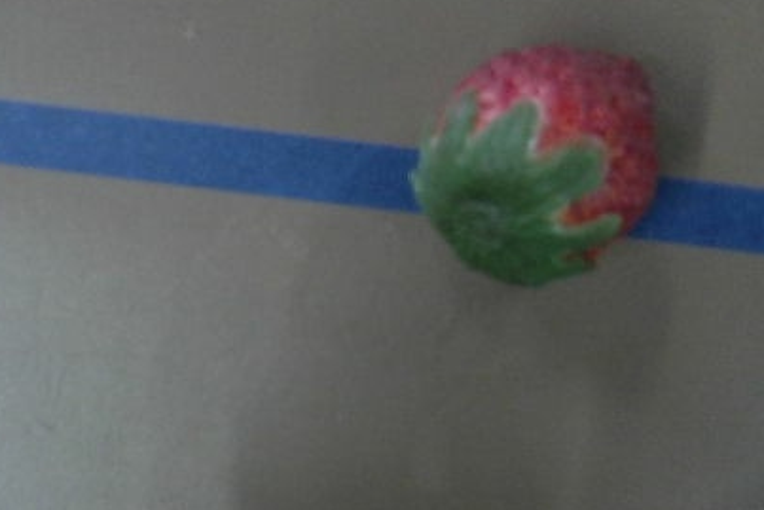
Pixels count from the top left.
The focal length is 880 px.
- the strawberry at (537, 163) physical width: 3.5 cm
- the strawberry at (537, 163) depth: 10.9 cm
